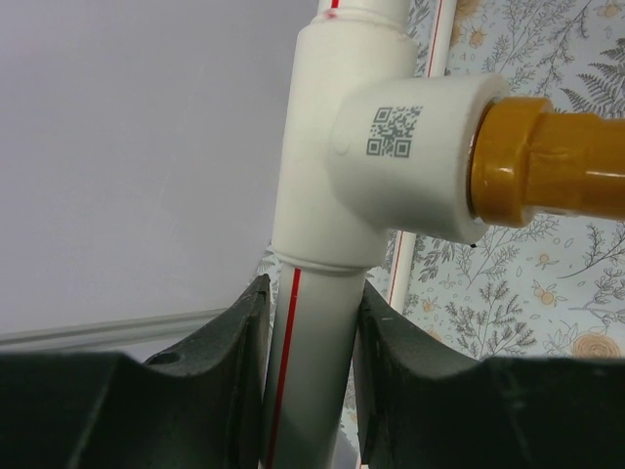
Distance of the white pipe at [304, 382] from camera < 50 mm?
no

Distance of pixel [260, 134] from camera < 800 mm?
yes

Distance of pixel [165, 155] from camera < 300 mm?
no

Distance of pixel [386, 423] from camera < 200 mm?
yes

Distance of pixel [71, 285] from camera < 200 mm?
no

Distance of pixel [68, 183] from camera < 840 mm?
yes

